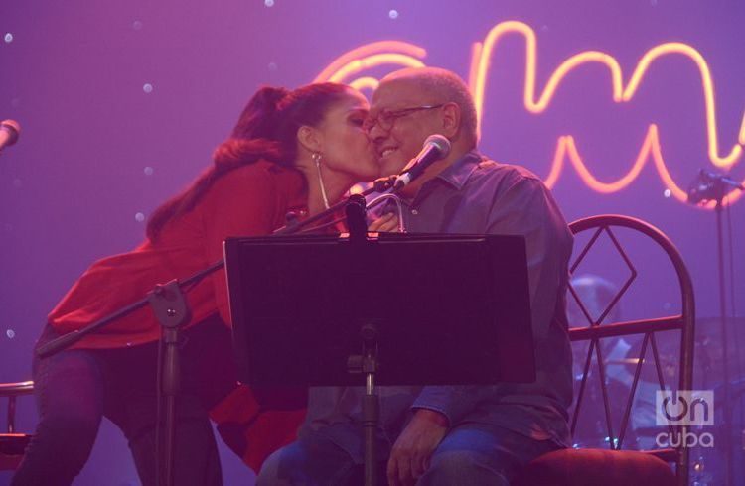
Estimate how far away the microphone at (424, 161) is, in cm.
400.8
